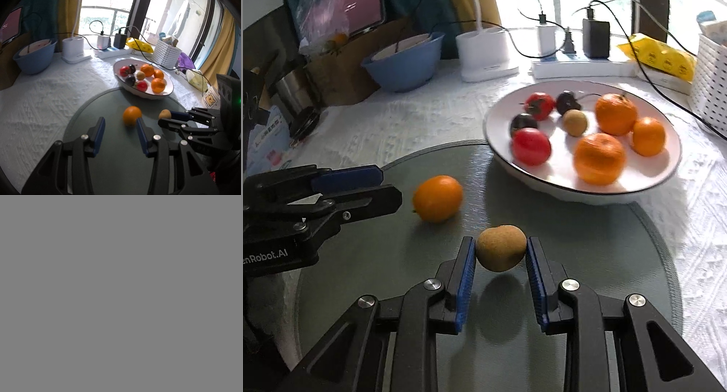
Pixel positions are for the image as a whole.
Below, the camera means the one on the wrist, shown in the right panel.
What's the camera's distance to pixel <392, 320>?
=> 67 mm
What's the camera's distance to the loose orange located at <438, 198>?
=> 148 mm
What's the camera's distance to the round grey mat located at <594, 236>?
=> 132 mm
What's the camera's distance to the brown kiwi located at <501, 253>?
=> 110 mm
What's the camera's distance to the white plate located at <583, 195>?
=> 119 mm
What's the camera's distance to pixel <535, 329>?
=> 106 mm
